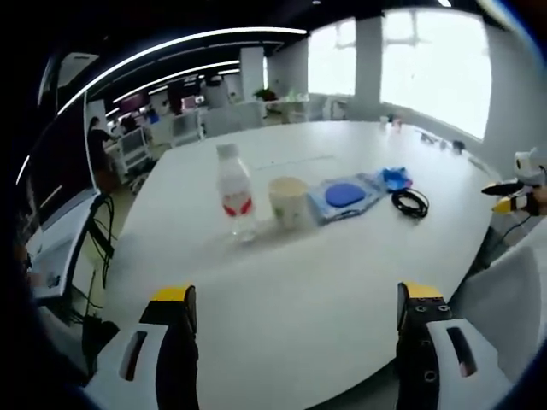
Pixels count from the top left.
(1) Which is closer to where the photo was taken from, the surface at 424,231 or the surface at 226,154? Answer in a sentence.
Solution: The surface at 226,154 is closest.
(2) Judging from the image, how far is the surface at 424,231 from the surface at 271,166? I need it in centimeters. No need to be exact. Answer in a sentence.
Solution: I get 48 cm.
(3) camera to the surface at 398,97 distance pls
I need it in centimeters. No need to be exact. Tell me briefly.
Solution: Depth: 194 cm.
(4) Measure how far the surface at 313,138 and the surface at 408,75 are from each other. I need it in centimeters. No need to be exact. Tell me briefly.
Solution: 234 cm
